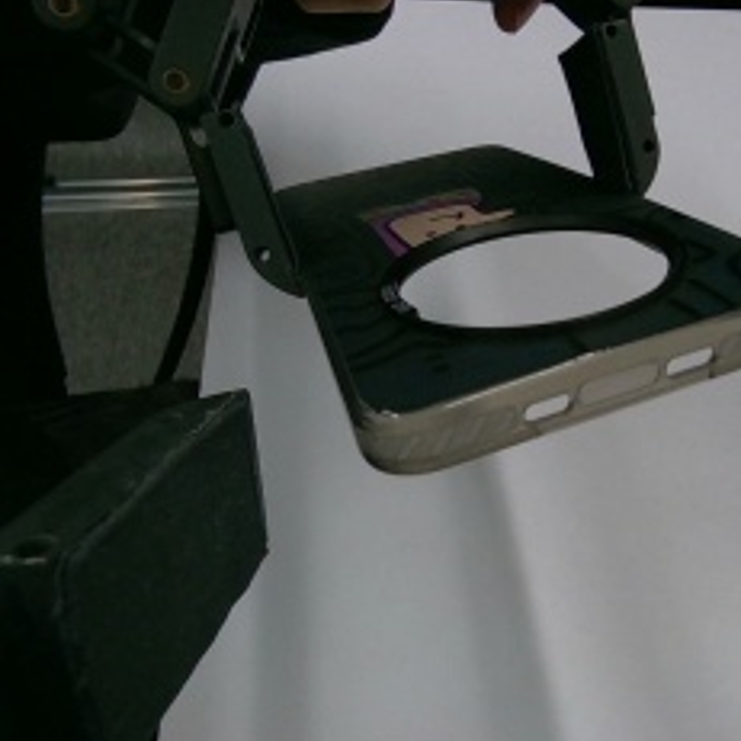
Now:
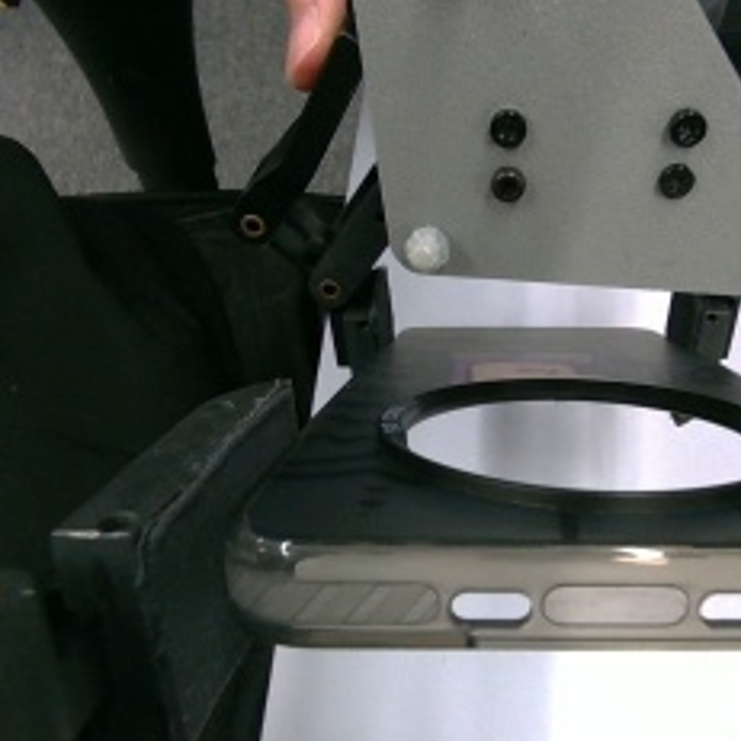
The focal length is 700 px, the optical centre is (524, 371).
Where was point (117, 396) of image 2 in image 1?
out of view
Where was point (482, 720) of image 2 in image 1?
out of view
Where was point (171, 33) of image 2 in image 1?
[20, 240]
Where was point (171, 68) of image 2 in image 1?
[19, 276]
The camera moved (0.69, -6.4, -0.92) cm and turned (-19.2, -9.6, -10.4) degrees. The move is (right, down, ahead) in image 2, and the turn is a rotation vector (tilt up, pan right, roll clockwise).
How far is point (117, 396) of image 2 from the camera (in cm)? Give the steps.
Match in image 1: out of view, so can't triangulate
Depth ≈ 26.7 cm
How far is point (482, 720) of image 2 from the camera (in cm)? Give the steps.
Match in image 1: out of view, so can't triangulate
Depth ≈ 21.7 cm
